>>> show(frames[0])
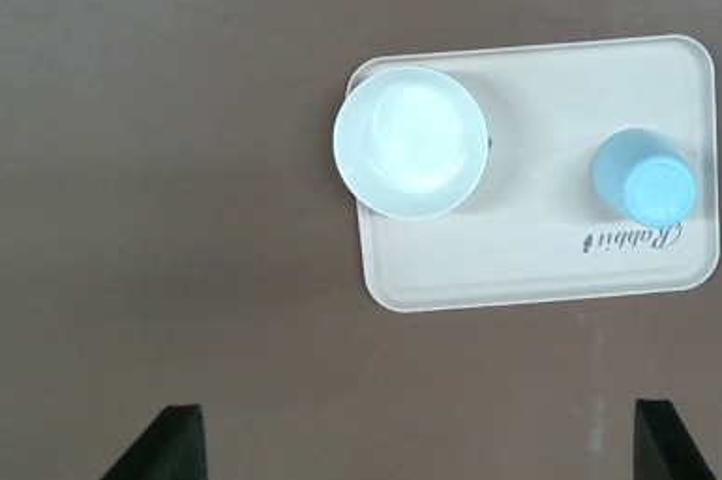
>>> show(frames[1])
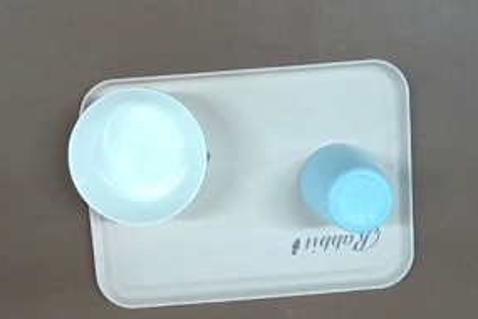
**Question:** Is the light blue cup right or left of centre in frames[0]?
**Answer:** right

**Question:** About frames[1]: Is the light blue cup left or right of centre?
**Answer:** right

